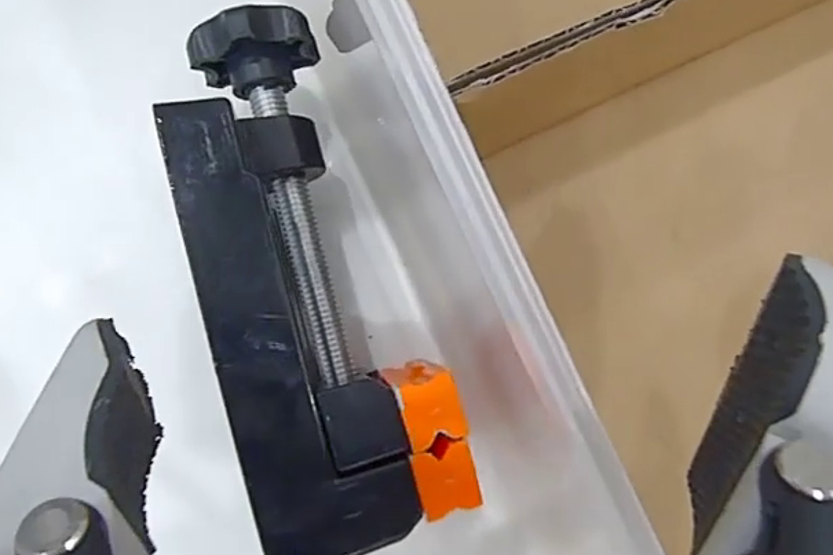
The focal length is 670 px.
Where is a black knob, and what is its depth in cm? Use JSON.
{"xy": [241, 50], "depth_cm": 16.4}
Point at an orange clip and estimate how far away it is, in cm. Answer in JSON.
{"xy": [437, 428], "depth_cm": 14.7}
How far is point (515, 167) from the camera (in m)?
0.208
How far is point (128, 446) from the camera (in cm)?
9.8
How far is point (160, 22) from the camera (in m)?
0.199
